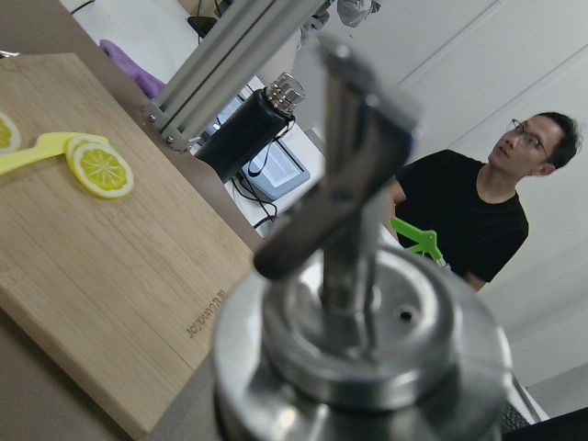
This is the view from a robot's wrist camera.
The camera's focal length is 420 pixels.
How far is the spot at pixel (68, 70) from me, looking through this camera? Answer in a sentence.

The z-distance from the camera to the spot at pixel (68, 70) is 44.7 centimetres.

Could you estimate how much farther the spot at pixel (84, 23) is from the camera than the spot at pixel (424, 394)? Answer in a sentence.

The extra depth of the spot at pixel (84, 23) over the spot at pixel (424, 394) is 59.4 centimetres.

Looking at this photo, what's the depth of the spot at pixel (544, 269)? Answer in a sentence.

The spot at pixel (544, 269) has a depth from the camera of 227.4 centimetres.

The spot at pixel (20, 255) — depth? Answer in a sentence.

The camera sees the spot at pixel (20, 255) at a depth of 29.9 centimetres.

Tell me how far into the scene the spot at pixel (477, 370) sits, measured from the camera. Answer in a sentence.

The spot at pixel (477, 370) lies at roughly 14.3 centimetres from the camera.

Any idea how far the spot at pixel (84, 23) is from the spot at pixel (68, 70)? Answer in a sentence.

The spot at pixel (84, 23) and the spot at pixel (68, 70) are 36.1 centimetres apart.

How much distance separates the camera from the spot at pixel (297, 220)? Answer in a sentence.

From the lens, the spot at pixel (297, 220) is about 13.5 centimetres away.

